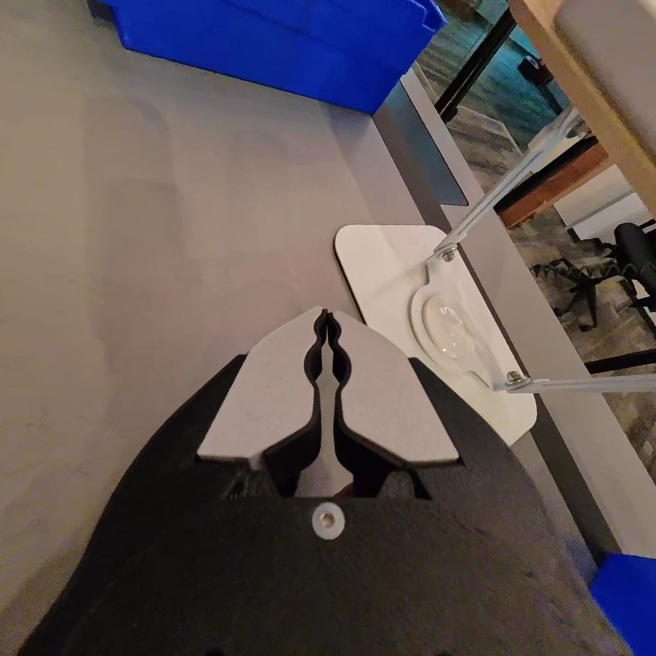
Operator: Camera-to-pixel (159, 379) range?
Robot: 14 cm
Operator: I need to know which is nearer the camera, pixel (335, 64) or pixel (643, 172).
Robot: Pixel (643, 172)
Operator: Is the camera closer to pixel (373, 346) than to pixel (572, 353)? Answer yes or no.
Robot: Yes
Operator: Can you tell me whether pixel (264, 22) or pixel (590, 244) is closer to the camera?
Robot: Pixel (264, 22)
